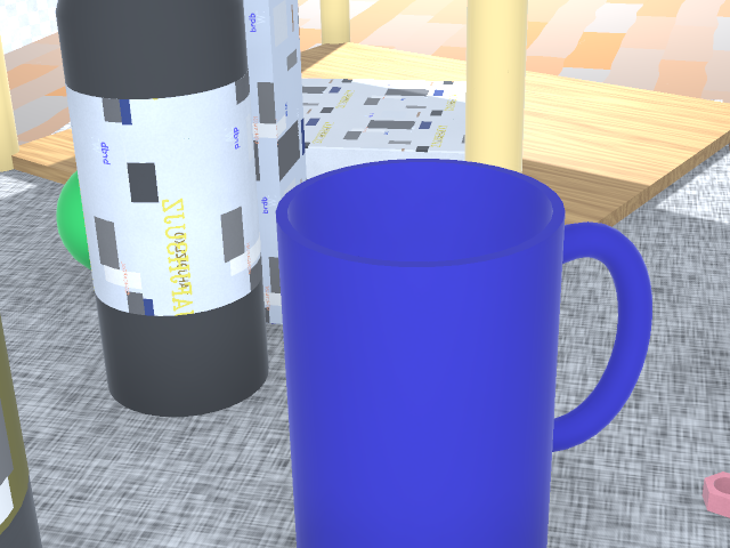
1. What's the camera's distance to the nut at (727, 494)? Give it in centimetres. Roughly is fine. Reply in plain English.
Roughly 34 cm from the viewpoint.
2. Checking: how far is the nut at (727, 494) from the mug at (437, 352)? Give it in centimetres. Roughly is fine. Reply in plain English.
About 13 cm, straight-line.
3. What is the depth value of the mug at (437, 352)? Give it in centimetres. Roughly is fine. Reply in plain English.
Looks like 27 cm.
